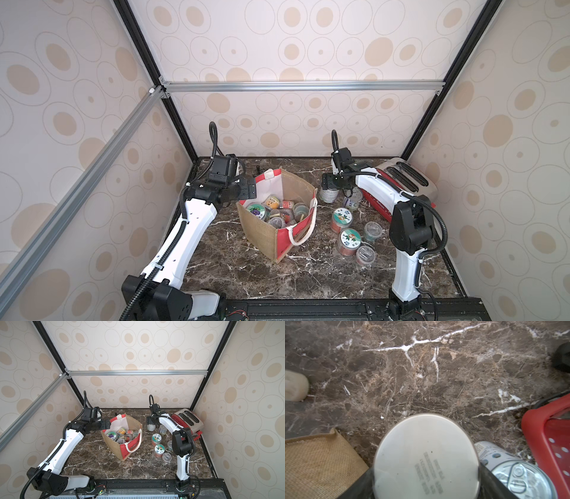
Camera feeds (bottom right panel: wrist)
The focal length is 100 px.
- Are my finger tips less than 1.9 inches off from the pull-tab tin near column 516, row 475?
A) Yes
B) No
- B)
